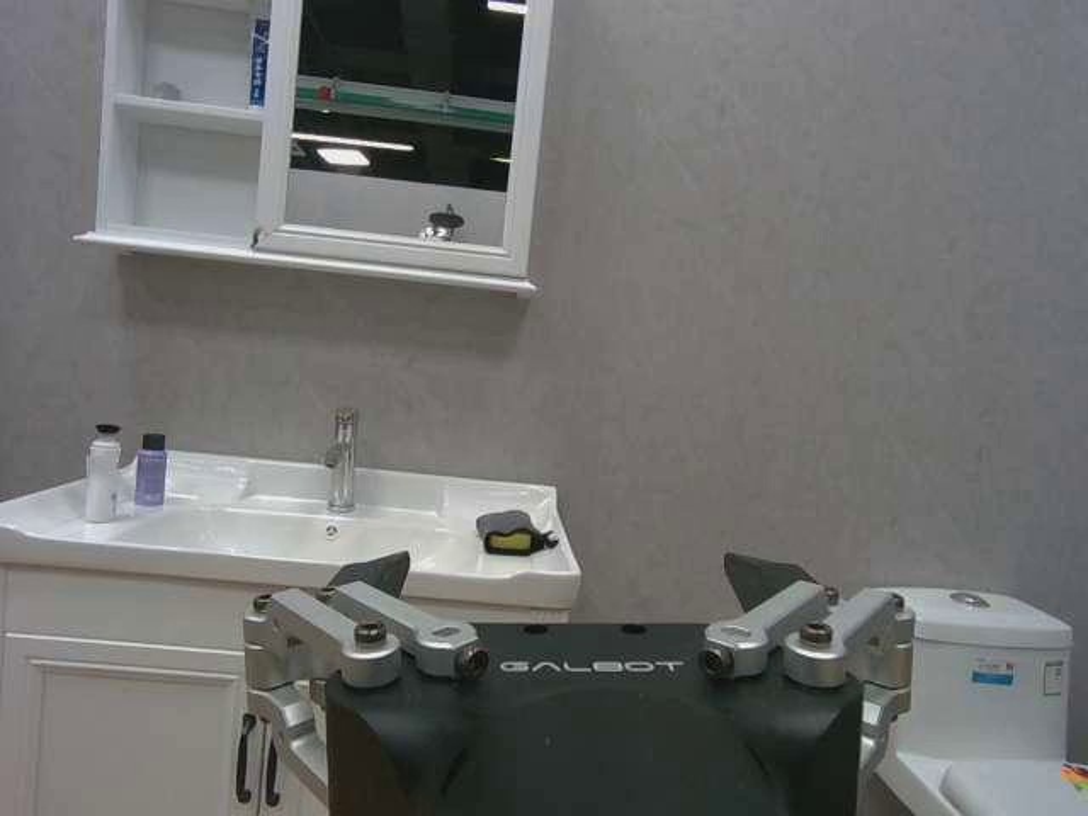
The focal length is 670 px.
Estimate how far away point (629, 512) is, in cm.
131.9
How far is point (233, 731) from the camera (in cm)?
85.8
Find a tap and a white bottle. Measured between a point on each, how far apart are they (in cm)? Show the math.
Tap: at (342, 454), depth ≈ 120.9 cm
White bottle: at (104, 458), depth ≈ 97.7 cm
Gap in the image plane ≈ 28.8 cm
Depth gap = 120.9 - 97.7 = 23.2 cm
Total distance = √(gap in the image plane² + depth gap²) = √(28.8² + 23.2²) = 37.0 cm
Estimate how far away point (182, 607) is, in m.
0.845
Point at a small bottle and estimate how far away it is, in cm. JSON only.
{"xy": [153, 451], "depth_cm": 111.7}
